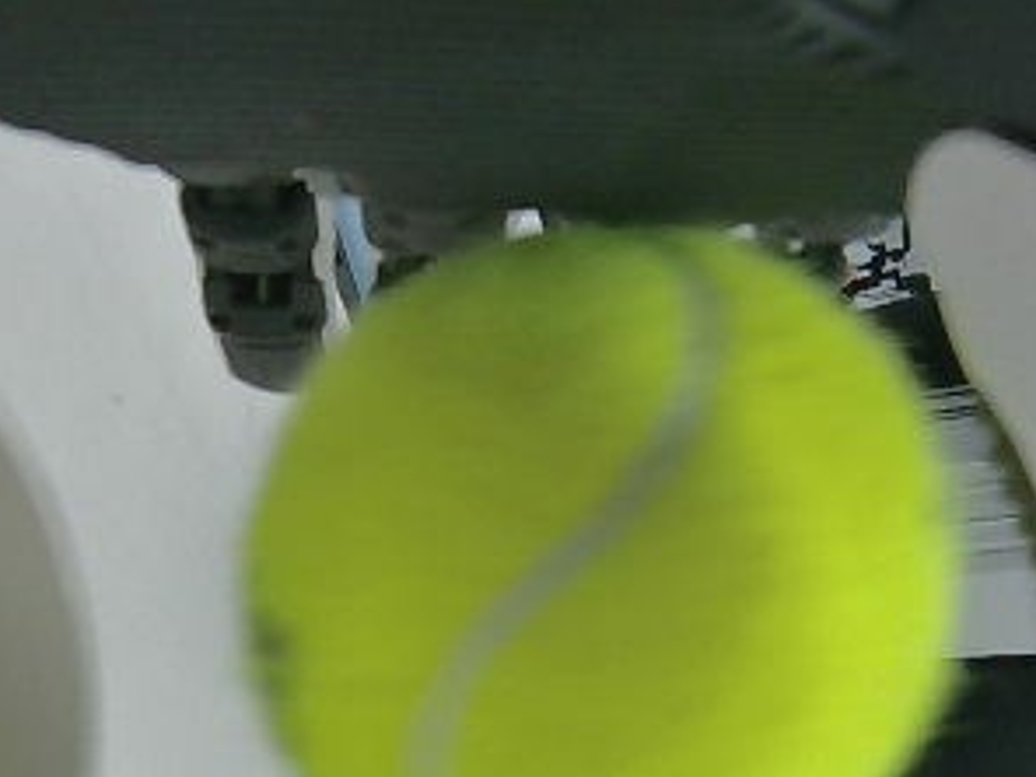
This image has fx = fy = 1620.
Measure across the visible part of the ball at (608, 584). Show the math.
Actual size ≈ 5.2 cm
Opposite edges: (246, 584), (957, 584)
Size in pixels = 957 - 246 = 711 px
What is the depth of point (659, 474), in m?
0.11
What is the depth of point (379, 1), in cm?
8.3
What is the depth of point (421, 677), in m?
0.11
